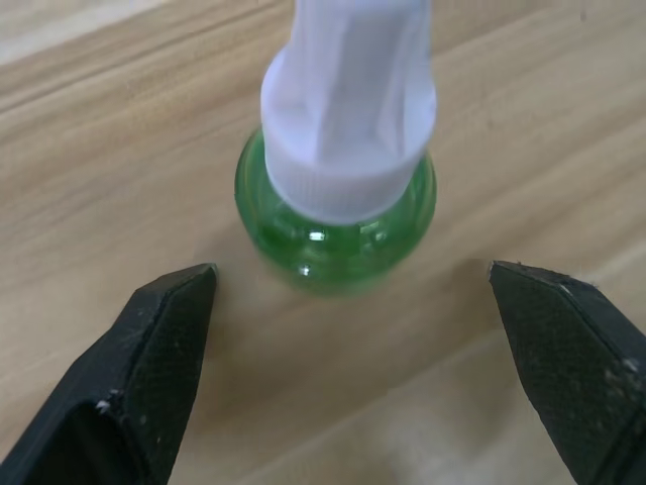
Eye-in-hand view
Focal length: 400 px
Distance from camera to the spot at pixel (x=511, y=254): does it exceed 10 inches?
nope
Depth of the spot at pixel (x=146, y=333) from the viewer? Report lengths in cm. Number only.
6.5
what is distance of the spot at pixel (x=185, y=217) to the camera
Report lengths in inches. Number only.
4.4
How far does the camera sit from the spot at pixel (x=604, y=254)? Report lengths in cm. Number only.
11.7
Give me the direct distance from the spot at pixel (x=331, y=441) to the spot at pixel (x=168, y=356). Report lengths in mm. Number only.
50
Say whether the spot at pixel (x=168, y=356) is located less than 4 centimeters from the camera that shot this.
nope
